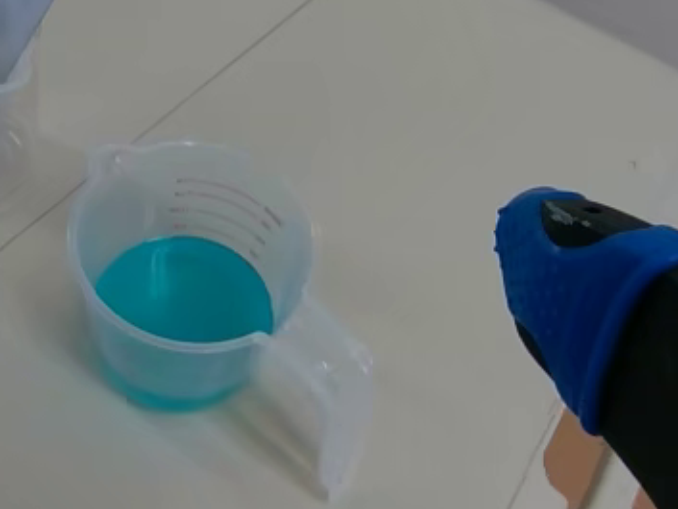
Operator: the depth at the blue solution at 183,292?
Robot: It's about 33.1 centimetres away.
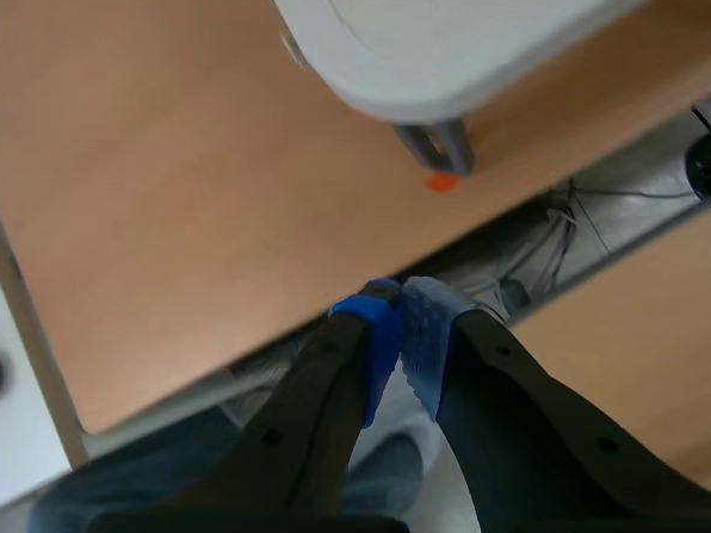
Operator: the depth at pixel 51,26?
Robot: It's about 55.1 centimetres away.
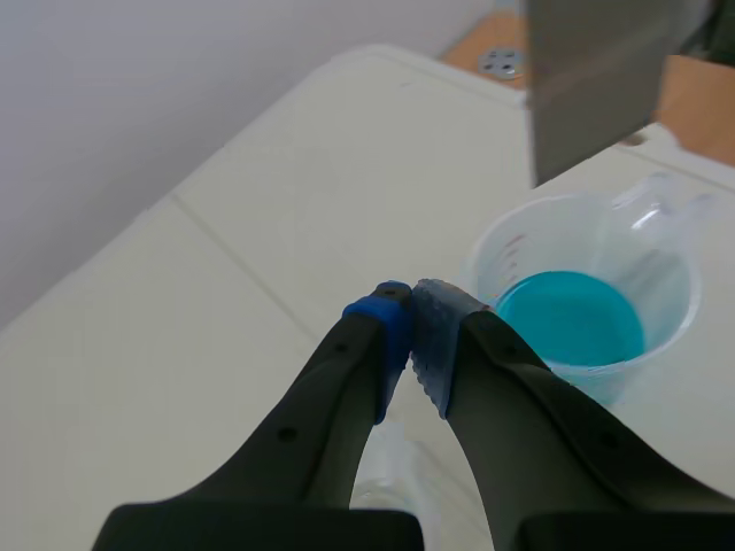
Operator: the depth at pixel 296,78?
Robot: It's about 63.8 centimetres away.
